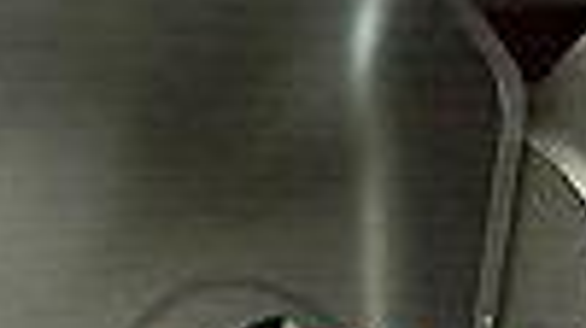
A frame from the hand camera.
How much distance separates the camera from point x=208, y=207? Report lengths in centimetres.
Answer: Estimated at 17.6 cm.
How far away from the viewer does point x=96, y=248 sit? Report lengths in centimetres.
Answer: Roughly 16.6 cm from the viewpoint.
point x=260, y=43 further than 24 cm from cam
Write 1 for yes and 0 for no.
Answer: 0
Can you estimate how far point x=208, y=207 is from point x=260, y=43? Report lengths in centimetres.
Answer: Close to 5.6 cm.
